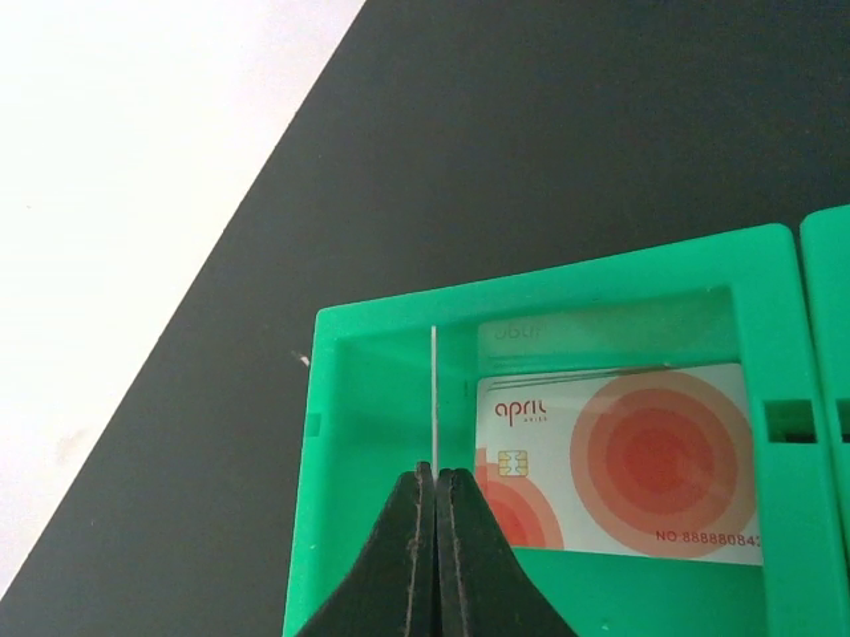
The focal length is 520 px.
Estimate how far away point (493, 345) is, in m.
0.158
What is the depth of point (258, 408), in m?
0.290
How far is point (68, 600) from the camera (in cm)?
36.7
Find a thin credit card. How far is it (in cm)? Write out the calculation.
Position in the image: (630, 463)
Edge pixels: (611, 371), (621, 554)
Apparent span = sqrt((621 - 611)^2 + (554 - 371)^2) = 183 px
True span: about 5.6 cm
Depth = focal length * true span / apparent span = 520 * 5.6 / 183 = 15.9 cm
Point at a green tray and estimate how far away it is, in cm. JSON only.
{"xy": [712, 299], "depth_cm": 9.9}
